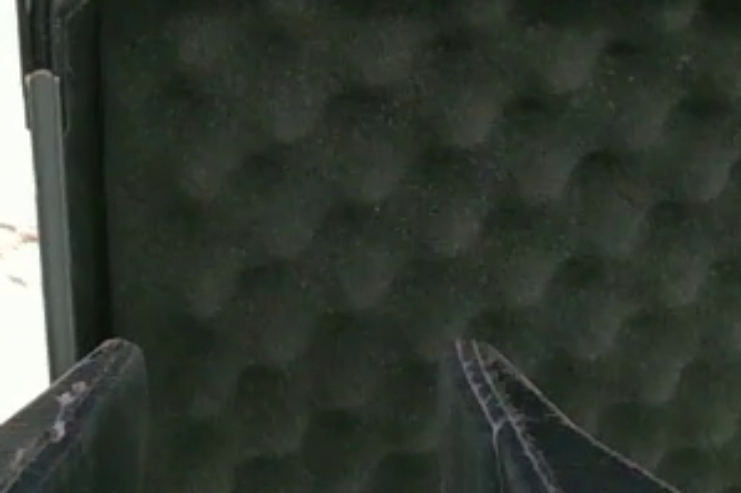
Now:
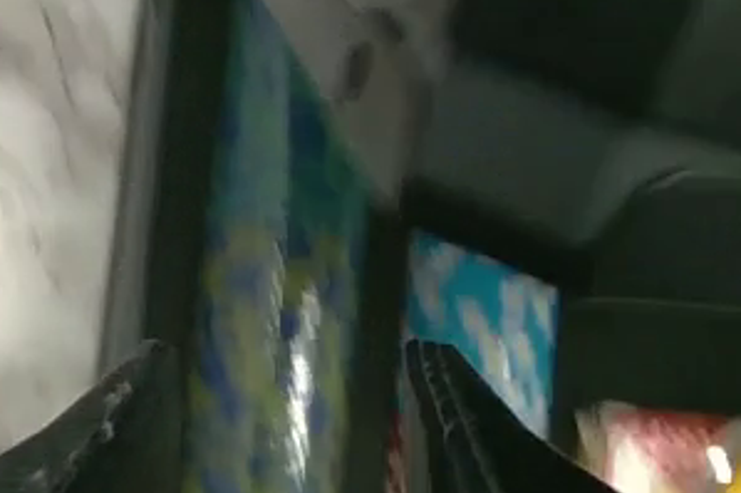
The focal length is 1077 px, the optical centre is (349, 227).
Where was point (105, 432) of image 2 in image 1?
on the gripper
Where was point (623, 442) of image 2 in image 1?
out of view
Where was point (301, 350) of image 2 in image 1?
out of view
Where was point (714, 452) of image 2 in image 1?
out of view
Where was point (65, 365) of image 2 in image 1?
out of view
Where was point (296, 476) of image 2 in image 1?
out of view
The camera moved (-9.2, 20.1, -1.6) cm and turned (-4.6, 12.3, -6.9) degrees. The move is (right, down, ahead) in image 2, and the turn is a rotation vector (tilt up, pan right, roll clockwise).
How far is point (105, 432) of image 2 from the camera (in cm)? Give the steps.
Same point in image 1: it moves with the camera, so can't triangulate
Depth by eye ≈ 10.4 cm
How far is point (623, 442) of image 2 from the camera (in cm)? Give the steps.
Same point in image 1: out of view, so can't triangulate
Depth by eye ≈ 27.3 cm
